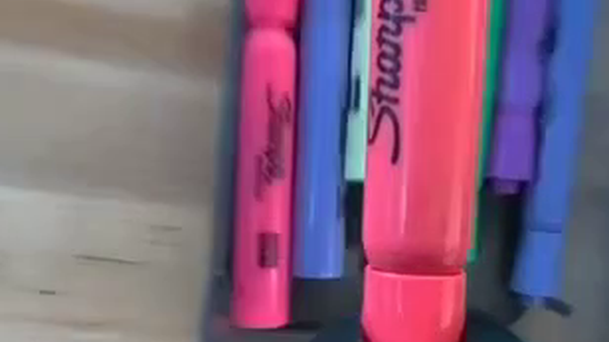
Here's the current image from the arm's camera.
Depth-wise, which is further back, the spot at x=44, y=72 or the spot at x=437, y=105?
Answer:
spot at x=44, y=72
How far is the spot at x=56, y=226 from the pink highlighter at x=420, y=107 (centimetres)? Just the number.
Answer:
16.3
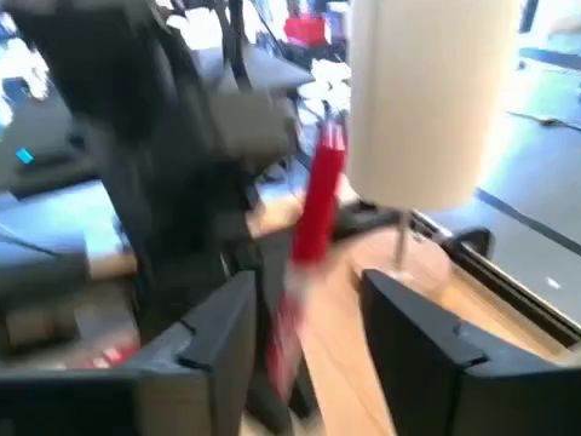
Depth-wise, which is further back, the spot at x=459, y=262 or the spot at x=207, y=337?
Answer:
spot at x=459, y=262
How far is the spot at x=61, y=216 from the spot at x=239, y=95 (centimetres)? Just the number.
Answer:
265.7
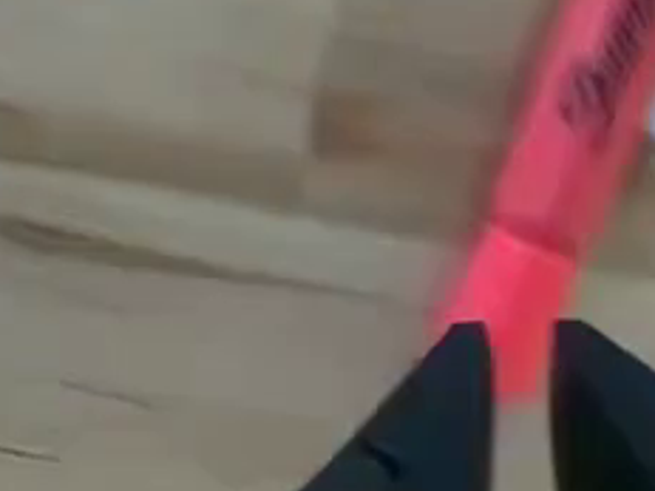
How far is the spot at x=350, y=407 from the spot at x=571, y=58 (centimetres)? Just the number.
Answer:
6.8
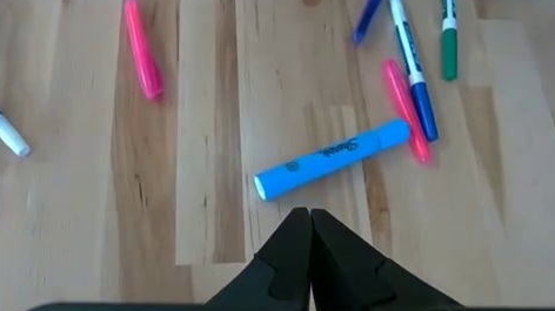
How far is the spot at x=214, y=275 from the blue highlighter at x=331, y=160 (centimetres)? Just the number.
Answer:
10.8
